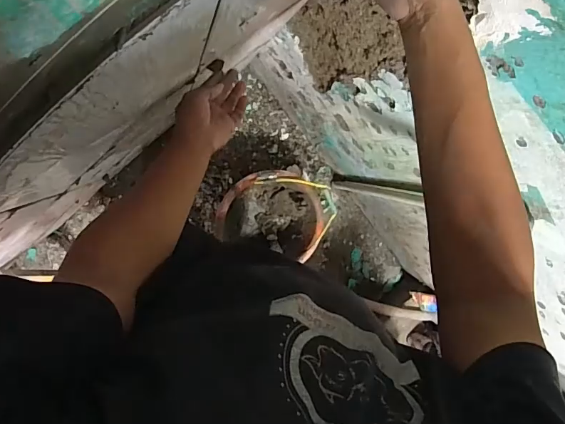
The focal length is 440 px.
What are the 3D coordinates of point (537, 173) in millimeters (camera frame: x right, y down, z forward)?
(352, -52, 527)

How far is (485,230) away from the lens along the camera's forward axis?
29.6 cm

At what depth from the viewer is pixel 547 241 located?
611 mm

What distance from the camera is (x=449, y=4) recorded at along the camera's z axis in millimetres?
277

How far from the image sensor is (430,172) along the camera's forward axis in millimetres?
324

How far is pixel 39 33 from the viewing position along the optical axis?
15.6 centimetres

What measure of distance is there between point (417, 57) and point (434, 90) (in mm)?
28

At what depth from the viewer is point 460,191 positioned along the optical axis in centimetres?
30.0

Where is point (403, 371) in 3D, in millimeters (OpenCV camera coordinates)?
(95, 121, 314)

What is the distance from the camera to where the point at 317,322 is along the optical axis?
0.993ft

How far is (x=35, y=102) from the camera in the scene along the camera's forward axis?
217 millimetres

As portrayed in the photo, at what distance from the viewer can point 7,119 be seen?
20.8cm

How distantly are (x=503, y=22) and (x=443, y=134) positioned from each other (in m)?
0.21

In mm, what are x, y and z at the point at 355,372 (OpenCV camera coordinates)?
(49, 102, 268)

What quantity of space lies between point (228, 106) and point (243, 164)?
715 millimetres
